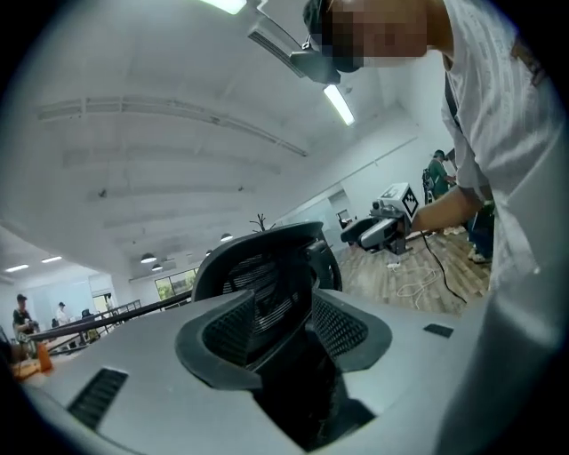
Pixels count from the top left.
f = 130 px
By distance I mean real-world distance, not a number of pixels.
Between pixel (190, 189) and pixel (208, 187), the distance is 2.0 ft.
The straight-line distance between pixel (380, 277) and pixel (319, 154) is 13.3 ft.
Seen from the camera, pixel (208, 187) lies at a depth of 14.0 ft.
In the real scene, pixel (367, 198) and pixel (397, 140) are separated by 6.4 ft, point to point.
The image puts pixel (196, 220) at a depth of 17.9 ft.
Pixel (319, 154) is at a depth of 13.7 ft.
